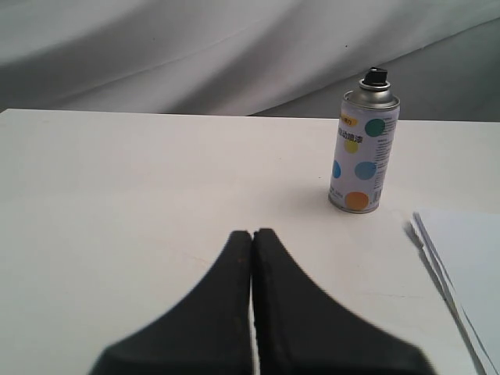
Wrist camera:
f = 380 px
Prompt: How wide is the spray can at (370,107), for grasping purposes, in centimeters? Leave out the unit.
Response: 5.8

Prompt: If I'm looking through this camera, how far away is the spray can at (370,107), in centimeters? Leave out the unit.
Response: 39.0

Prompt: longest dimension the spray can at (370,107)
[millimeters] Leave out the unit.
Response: 162

